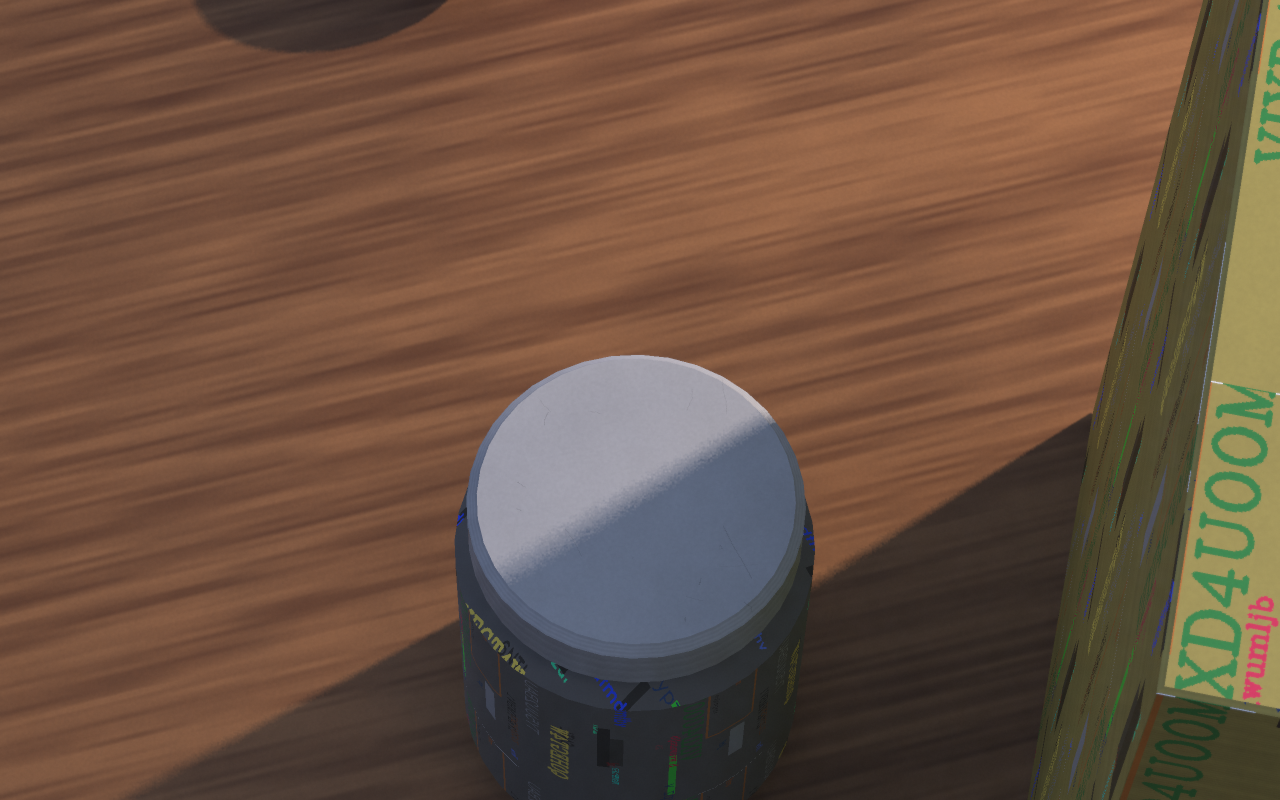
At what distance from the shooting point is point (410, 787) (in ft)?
2.451

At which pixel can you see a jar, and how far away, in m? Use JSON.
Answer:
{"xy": [633, 586], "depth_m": 0.665}

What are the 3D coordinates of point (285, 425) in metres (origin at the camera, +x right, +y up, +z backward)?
(-0.078, -0.006, -0.787)

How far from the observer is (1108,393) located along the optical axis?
0.731m

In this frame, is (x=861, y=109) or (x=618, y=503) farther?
(x=861, y=109)

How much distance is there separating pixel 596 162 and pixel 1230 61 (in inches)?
11.91

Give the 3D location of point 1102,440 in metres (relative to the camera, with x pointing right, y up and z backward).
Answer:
(0.093, -0.008, -0.718)

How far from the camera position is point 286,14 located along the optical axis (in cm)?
83.9

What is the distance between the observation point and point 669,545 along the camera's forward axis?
2.196ft

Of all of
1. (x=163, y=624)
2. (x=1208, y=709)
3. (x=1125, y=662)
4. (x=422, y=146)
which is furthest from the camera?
(x=422, y=146)

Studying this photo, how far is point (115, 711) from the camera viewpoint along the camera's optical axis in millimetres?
754

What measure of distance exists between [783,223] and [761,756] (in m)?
0.143

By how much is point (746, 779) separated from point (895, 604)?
6.1 cm

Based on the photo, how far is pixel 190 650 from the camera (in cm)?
76.1

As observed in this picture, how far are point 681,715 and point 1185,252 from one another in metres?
0.168

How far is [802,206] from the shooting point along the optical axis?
2.676ft

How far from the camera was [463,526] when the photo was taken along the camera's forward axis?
2.268 feet

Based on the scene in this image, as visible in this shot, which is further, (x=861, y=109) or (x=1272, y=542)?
(x=861, y=109)
